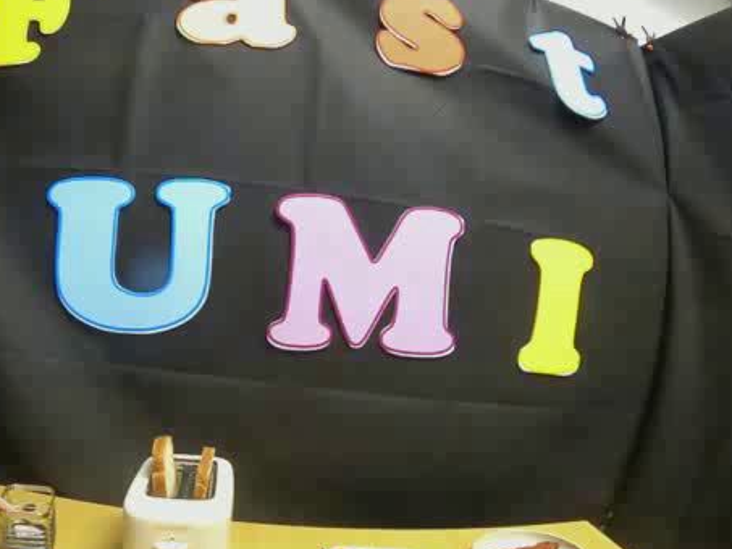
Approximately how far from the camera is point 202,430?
2.718 feet

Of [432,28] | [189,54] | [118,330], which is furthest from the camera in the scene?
[432,28]

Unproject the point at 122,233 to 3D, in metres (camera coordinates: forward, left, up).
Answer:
(0.820, 0.402, 0.088)

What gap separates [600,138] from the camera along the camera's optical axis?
1.153 m

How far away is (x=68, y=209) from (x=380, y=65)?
67.8 cm

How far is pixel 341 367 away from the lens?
907 mm

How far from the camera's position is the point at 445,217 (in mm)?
997

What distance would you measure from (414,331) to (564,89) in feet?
2.537

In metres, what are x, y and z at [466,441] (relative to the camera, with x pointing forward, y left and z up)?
(0.970, -0.209, -0.355)

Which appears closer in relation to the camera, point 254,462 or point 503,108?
point 254,462

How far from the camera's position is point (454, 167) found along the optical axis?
1.017 m

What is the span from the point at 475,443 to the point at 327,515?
328mm

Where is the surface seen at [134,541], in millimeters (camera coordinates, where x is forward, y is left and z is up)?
(447, 227, -322)

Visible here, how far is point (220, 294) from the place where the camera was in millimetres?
860

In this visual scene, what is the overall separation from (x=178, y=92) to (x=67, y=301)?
1.570 ft

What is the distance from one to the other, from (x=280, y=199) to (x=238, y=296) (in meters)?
0.208

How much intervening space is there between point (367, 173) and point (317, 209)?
0.414 feet

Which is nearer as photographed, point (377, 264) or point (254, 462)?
point (254, 462)

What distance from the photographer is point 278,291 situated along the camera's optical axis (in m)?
0.889

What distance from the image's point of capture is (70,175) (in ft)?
2.632

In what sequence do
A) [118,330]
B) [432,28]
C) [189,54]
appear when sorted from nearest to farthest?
[118,330], [189,54], [432,28]

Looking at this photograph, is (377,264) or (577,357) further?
(577,357)

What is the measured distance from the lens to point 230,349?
855mm
